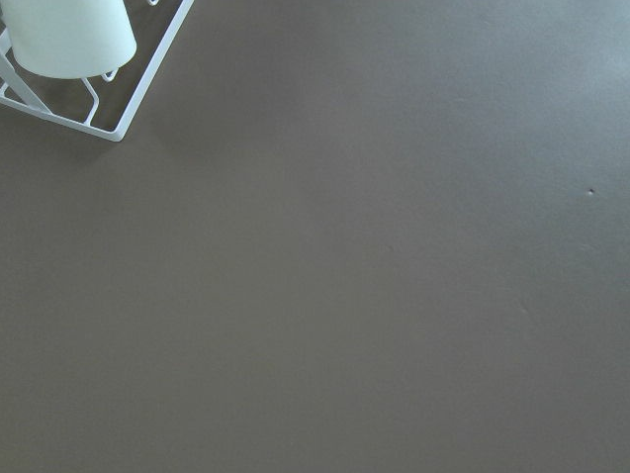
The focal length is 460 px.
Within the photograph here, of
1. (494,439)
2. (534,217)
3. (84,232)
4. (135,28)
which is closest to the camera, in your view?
(494,439)

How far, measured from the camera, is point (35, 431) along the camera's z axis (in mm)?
311

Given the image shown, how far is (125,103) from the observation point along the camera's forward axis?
0.384 meters

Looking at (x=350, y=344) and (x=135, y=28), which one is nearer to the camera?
(x=350, y=344)

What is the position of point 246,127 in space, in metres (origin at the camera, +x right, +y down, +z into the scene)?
(-0.057, -0.092, 0.386)

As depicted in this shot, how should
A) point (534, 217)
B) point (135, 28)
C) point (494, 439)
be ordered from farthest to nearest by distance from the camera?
point (135, 28) > point (534, 217) > point (494, 439)

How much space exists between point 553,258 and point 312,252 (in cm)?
19.4

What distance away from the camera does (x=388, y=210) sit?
373mm

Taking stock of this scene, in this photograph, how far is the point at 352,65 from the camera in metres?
0.409

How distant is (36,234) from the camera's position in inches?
13.75

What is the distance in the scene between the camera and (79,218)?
35.5 centimetres

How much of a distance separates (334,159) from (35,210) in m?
0.238

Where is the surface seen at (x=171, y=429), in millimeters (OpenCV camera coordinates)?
(-99, 133, 316)

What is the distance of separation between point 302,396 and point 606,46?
0.423m

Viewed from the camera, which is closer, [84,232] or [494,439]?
[494,439]

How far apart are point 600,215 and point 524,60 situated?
6.14 inches

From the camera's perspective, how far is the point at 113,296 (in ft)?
1.114

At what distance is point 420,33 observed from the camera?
42.4 centimetres

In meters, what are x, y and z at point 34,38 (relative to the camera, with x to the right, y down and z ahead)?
(-0.168, -0.119, 0.274)

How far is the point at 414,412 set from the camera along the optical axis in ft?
1.082

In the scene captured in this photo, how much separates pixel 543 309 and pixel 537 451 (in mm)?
104

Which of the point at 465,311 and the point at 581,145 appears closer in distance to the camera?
the point at 465,311

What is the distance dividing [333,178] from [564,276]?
0.656 feet
